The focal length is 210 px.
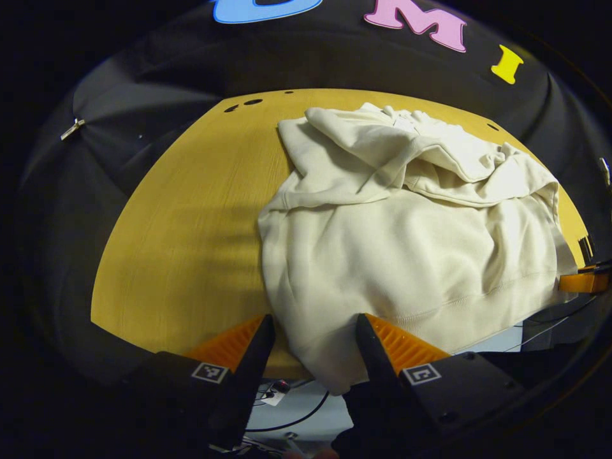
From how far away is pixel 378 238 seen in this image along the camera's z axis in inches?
6.30

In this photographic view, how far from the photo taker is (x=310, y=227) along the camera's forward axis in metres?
0.175

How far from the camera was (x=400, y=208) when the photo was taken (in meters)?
0.179

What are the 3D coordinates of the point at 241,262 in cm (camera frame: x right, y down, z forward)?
(-5.6, 3.2, 16.8)

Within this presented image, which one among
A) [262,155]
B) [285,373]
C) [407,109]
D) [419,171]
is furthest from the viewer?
[407,109]

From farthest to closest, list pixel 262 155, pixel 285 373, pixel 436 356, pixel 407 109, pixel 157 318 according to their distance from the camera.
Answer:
pixel 407 109 > pixel 262 155 > pixel 157 318 > pixel 285 373 > pixel 436 356

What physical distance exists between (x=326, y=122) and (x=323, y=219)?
0.545 feet

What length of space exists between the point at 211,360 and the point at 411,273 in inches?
5.80

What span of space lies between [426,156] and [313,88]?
598 millimetres

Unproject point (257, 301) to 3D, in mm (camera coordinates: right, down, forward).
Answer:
(-38, 63, 147)

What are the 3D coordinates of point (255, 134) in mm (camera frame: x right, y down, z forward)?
(-94, -196, 326)

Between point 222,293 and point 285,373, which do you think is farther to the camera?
point 222,293

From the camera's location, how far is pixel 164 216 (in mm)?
214

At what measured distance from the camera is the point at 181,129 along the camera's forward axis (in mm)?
544

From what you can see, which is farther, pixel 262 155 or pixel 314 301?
pixel 262 155

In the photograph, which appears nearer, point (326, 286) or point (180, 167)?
point (326, 286)

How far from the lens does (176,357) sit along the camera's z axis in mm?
63

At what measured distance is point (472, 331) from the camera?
10.0cm

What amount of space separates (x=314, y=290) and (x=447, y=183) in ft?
0.646

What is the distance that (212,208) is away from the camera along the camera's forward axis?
0.212 m

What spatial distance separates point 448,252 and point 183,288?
238 mm

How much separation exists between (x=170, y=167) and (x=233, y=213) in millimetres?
211

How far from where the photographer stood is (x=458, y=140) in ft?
1.004
